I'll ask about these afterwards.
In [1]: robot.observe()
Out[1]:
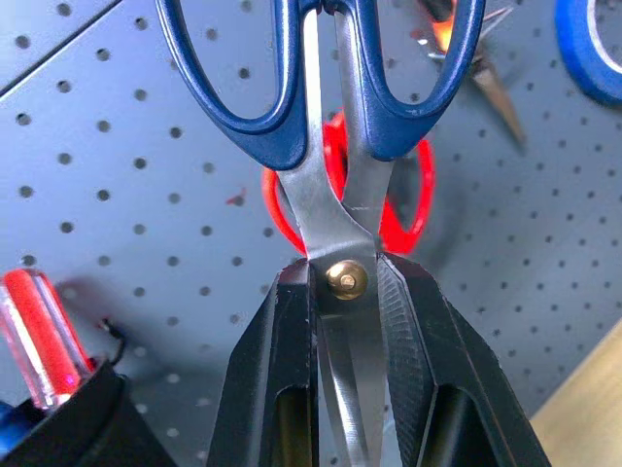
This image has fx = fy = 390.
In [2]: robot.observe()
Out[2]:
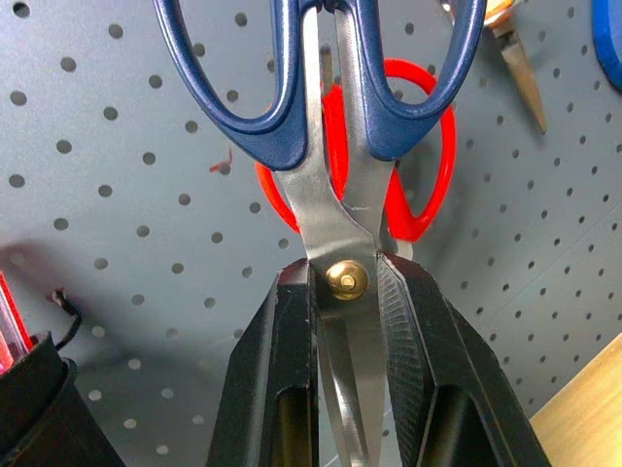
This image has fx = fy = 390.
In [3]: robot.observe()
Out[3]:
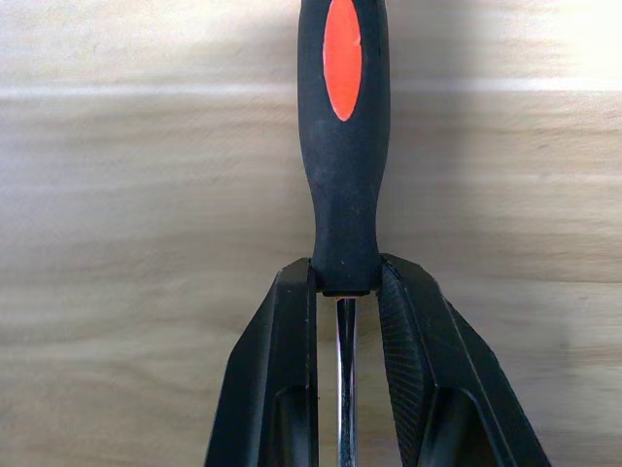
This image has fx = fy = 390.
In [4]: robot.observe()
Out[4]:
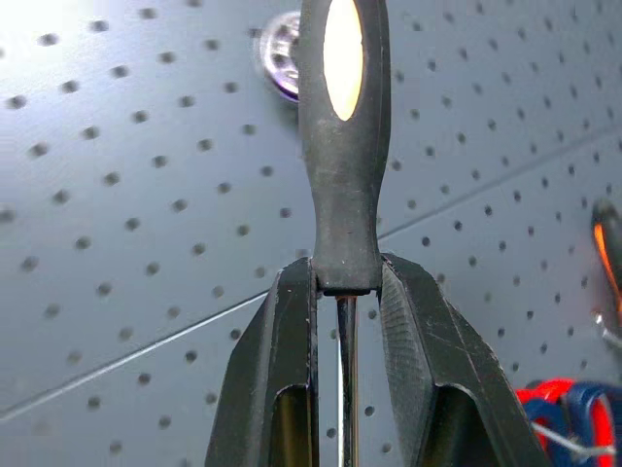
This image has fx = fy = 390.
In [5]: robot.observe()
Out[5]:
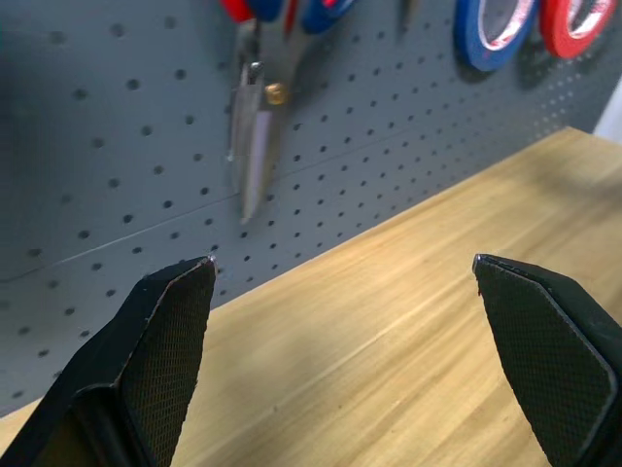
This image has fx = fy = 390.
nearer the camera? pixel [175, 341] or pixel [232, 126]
Pixel [175, 341]
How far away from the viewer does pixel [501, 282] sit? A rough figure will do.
About 9 centimeters
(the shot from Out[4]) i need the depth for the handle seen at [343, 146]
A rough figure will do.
About 9 centimeters
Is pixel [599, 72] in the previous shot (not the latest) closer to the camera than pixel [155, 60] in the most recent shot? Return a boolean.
False
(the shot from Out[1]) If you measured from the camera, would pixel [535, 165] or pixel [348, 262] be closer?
Pixel [348, 262]
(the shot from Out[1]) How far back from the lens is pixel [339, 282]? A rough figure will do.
About 10 centimeters
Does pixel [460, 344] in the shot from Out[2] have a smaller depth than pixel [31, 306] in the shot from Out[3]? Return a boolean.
True
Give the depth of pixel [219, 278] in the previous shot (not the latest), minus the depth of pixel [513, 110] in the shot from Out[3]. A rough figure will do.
9 centimeters
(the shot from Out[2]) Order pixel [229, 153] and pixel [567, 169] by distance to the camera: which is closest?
Pixel [229, 153]
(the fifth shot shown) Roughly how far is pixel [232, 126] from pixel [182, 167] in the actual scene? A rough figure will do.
About 4 centimeters
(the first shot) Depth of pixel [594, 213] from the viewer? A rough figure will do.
About 27 centimeters
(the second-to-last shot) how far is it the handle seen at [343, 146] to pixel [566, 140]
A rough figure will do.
About 24 centimeters
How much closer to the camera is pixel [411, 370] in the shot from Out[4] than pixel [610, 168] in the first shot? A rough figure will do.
20 centimeters
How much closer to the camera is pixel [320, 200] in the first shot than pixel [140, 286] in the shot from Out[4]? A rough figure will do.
10 centimeters
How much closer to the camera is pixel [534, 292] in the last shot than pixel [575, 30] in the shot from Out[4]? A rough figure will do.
19 centimeters
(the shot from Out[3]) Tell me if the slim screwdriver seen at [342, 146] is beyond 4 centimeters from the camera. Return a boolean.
True
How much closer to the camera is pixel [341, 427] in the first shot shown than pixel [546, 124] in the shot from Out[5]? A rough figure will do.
39 centimeters
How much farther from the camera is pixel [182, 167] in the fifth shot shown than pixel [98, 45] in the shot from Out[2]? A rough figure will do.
5 centimeters
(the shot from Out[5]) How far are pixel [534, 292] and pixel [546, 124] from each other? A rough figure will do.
About 52 centimeters
